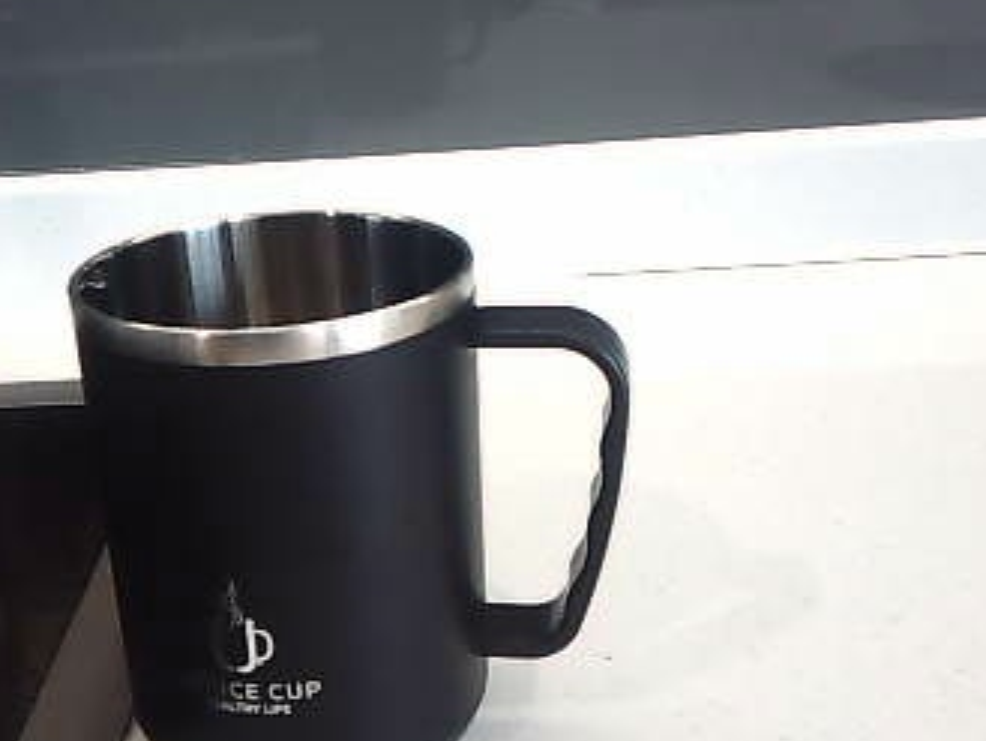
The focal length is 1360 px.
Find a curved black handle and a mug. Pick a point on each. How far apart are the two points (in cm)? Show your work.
Curved black handle: pixel (522, 631), depth ≈ 29.8 cm
Mug: pixel (277, 361), depth ≈ 24.5 cm
Gap in the image plane ≈ 7.7 cm
Depth gap = 29.8 − 24.5 = 5.3 cm
Total distance = √(gap in the image plane² + depth gap²) = √(7.7² + 5.3²) = 9.3 cm
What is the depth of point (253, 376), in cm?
24.6
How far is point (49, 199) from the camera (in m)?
0.602
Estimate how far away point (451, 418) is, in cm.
27.0
